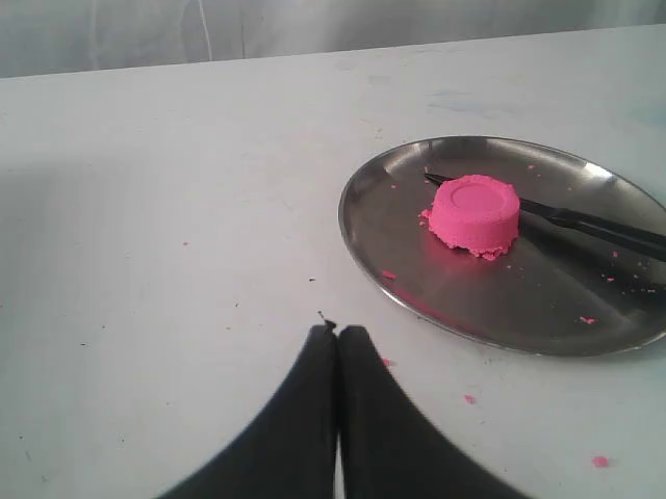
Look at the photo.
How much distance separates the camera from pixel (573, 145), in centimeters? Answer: Around 53.1 centimeters.
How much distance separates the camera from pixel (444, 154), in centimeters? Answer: Around 48.8 centimeters.
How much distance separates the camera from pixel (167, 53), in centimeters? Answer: Around 73.2 centimeters.
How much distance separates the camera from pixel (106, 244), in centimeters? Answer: Around 38.5 centimeters.
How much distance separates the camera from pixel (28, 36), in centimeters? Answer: Around 67.6 centimeters.
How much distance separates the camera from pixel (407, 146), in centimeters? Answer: Around 48.3 centimeters.
